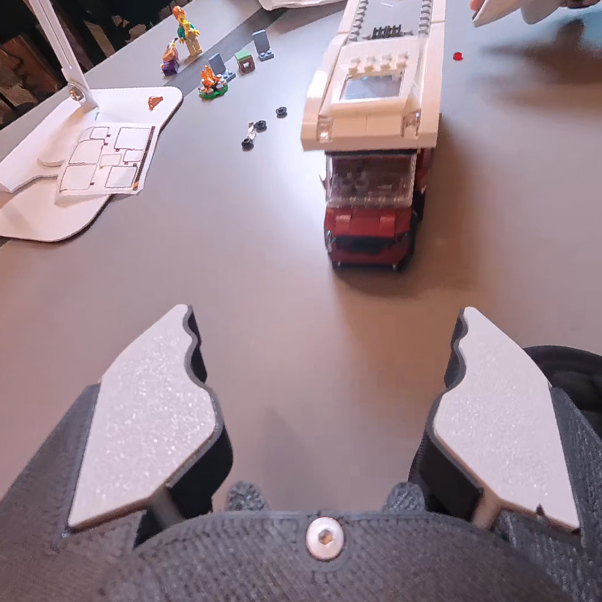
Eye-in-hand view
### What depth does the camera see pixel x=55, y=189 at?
32.6 cm

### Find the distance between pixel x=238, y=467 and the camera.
15.9 cm

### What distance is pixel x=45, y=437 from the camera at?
19.4 cm

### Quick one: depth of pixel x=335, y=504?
14.0 cm

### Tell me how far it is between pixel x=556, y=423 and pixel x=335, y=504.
10.8 cm

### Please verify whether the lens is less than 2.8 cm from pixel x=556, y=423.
nope

